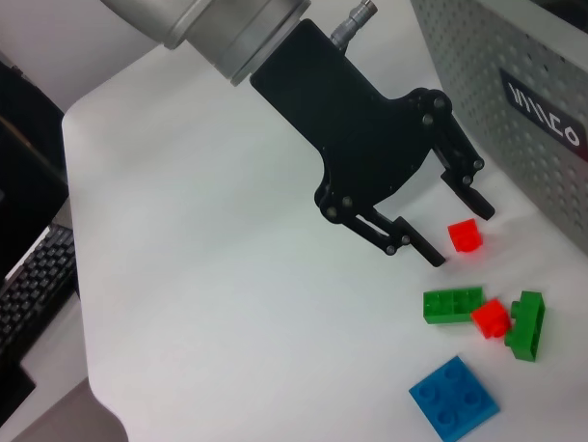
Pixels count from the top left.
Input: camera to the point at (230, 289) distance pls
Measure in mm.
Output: 403 millimetres
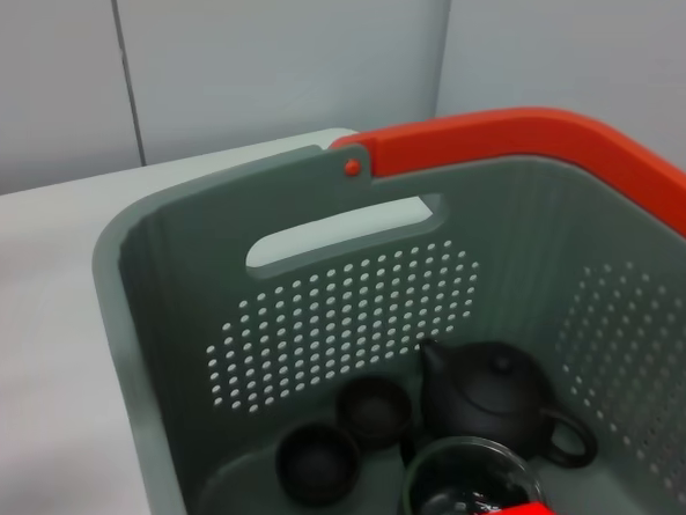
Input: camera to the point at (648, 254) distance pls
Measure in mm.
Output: 355 millimetres
